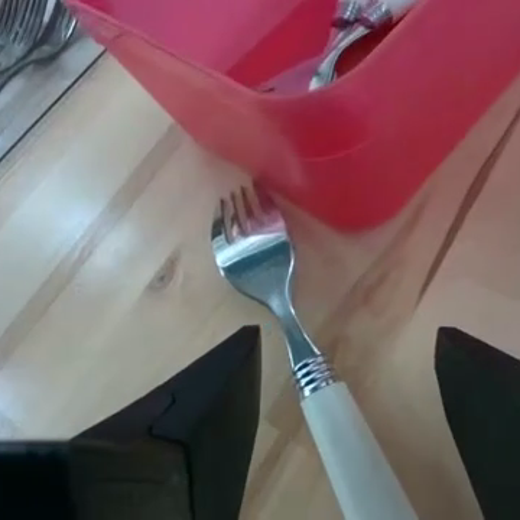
Vertical direction in the photo, the white handle at <371, 499> to the red bin at <343, 145>: up.
Horizontal centring requires the red bin at <343, 145> to move toward the left.
